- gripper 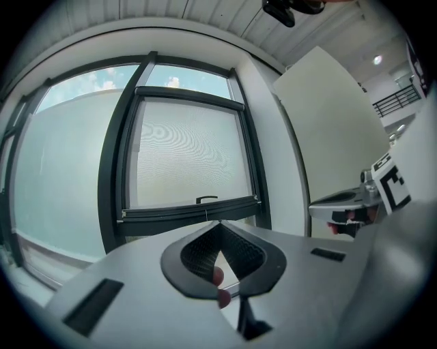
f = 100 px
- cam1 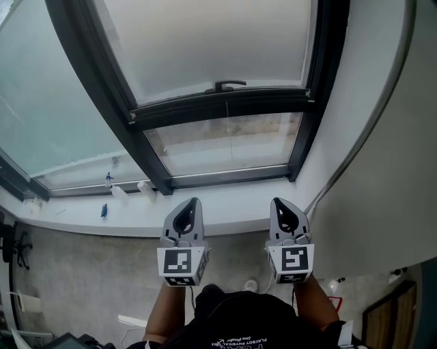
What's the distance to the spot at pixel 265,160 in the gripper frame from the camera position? Roughly 70.6 cm.
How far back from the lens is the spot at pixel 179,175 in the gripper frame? Roughly 59.2 cm.
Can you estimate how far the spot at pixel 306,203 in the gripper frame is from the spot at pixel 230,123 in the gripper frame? Roughly 79.9 cm.
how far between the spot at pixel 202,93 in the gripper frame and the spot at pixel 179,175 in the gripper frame Roughly 62.6 cm.
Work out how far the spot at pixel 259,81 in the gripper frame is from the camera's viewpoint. Roughly 66.2 cm.
